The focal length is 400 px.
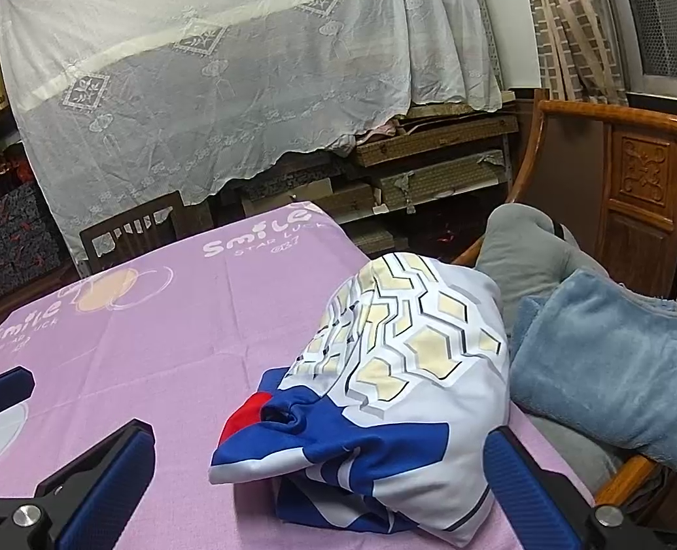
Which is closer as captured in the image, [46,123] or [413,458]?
[413,458]

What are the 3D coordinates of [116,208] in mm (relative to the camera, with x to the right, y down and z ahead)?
(-789, -258, 1276)

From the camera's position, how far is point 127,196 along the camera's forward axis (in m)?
1.279

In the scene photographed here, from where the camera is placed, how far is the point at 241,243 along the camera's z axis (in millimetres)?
791

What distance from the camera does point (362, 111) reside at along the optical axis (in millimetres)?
1414

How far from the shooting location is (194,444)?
32.0 centimetres

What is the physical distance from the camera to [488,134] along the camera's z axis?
4.923 ft

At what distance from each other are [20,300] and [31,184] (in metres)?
0.488

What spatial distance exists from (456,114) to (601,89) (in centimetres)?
58.6

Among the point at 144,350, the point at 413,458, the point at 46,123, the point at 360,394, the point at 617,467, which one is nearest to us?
the point at 413,458

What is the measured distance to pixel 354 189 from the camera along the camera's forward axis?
1.549m

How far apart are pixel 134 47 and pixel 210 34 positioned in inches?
10.76

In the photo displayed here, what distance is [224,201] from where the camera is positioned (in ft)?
4.943

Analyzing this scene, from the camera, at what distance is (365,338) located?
1.019 ft

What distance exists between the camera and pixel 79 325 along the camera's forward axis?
630mm

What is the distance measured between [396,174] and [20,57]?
1.541 meters

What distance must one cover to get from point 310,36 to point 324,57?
0.095 m

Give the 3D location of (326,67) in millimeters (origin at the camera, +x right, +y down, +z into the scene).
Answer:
(-35, -763, 1334)

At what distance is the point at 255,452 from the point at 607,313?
1.500ft

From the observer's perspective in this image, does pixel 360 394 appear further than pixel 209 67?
No

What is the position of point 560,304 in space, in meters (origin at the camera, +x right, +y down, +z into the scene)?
(0.289, 0.031, 0.467)

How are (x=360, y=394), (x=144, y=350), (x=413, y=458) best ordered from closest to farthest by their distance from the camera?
1. (x=413, y=458)
2. (x=360, y=394)
3. (x=144, y=350)

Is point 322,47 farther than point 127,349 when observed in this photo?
Yes
